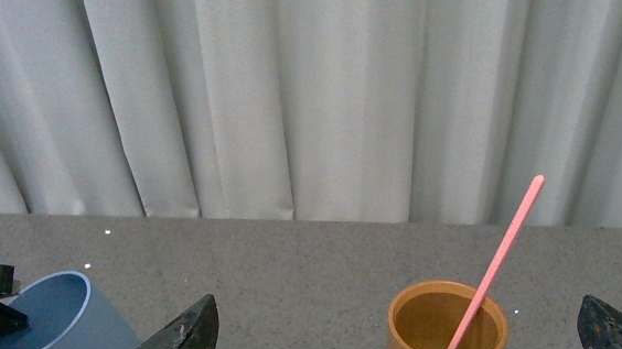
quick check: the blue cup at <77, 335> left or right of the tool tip left
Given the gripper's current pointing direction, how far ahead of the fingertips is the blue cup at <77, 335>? roughly 14.4 centimeters
